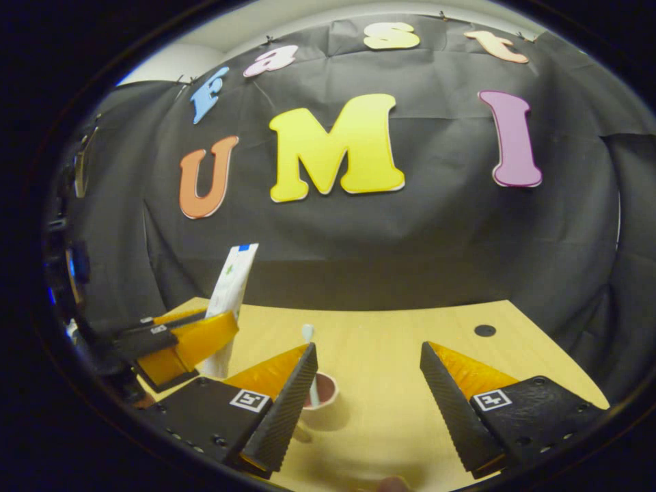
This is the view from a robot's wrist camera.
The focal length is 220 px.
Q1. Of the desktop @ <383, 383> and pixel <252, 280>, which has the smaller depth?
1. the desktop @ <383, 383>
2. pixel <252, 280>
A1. 1. the desktop @ <383, 383>

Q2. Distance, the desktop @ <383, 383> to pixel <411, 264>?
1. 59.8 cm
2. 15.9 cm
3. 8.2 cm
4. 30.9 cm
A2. 4. 30.9 cm

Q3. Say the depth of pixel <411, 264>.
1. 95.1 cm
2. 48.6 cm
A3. 2. 48.6 cm

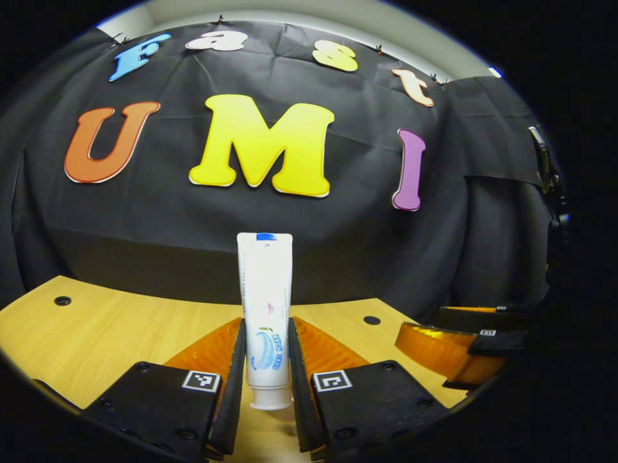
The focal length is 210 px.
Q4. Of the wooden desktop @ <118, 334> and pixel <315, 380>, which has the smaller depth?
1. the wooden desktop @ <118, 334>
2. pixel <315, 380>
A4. 2. pixel <315, 380>

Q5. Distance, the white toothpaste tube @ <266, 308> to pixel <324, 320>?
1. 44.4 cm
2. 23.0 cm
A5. 1. 44.4 cm

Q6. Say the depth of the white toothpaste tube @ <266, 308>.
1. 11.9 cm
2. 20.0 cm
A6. 1. 11.9 cm

